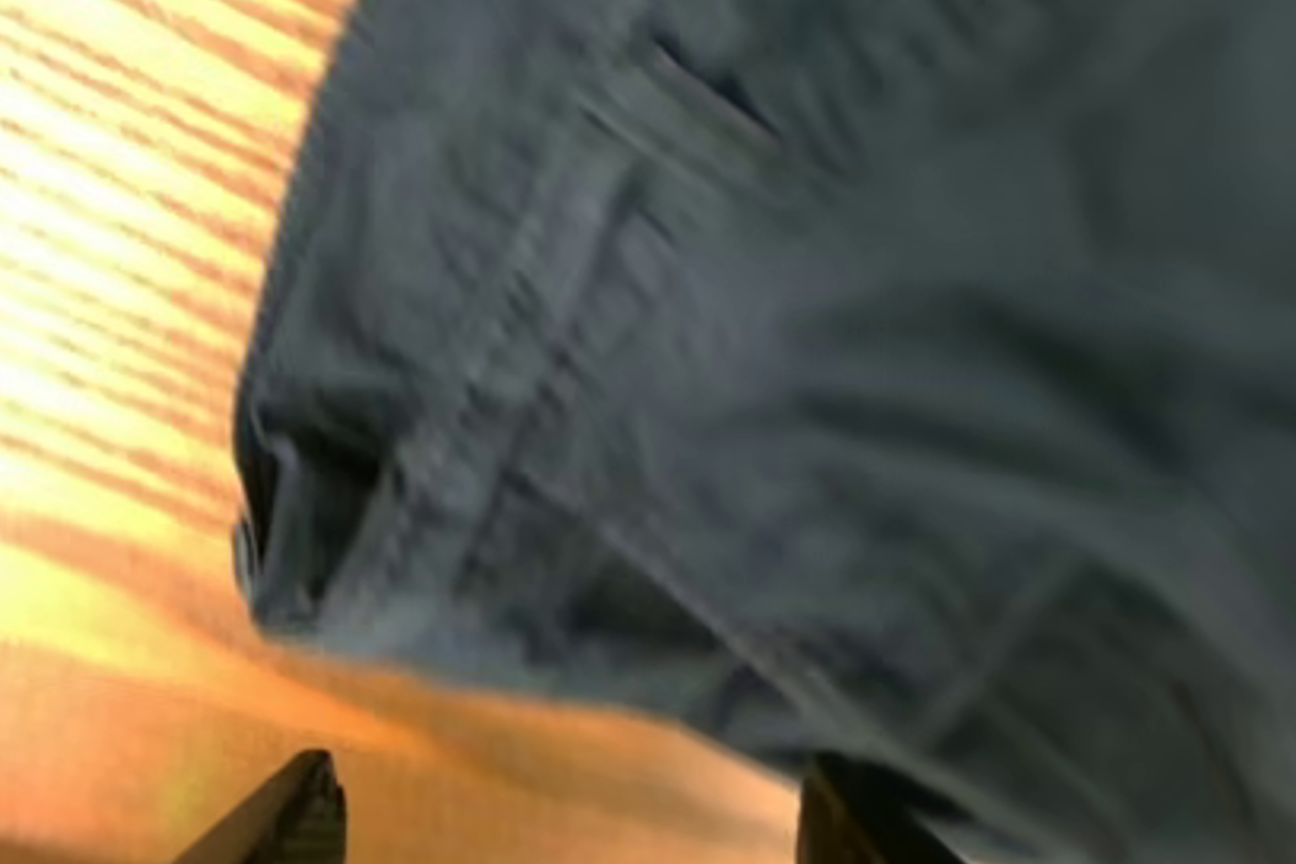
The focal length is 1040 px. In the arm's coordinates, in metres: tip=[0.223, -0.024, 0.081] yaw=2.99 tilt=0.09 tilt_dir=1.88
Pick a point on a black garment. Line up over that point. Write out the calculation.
Black garment: at (919, 385)
Going straight down, the gripper lands at: (555, 360)
Offset right in the picture ≈ 0.064 m
Offset up in the picture ≈ -0.005 m
Picture right, in the arm's axes = (cos(yaw), sin(yaw)) = (cos(2.99), sin(2.99)) = (-0.989, 0.151)
Picture up, in the arm's axes = (-sin(yaw), cos(yaw)) = (-0.151, -0.989)
Move = offset right × picture right + offset up × picture up = 0.064 × (-0.989, 0.151) + (-0.005) × (-0.151, -0.989) = (-0.063, 0.015) m
New position = tip + move = (0.223, -0.024) + (-0.063, 0.015) = (0.160, -0.009) m
Distance to move = √((-0.063)² + 0.015²) = 0.065 m
Lined up before moving (within 0.02 m)? 0.065 ≥ 0.02, so no
